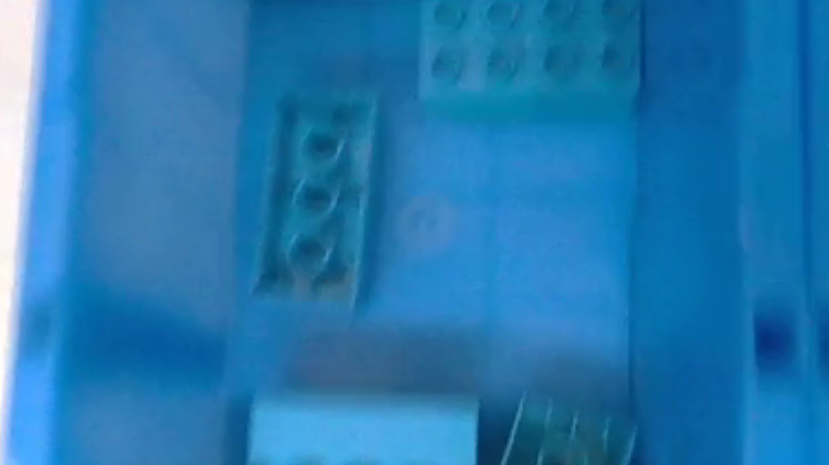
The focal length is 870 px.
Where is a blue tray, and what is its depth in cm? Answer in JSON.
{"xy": [600, 265], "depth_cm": 26.3}
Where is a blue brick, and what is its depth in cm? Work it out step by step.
Pixel: (323, 148)
Endpoints: (268, 189), (368, 201)
Size in pixels = √((368 - 268)² + (201 - 189)²) = 101 px
True size ≈ 3.3 cm
Distance from the camera = focal length × true size / size in pixels = 870 × 3.3 / 101 = 28.4 cm
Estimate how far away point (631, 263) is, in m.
0.260
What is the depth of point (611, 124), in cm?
26.6
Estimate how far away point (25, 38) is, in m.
0.314
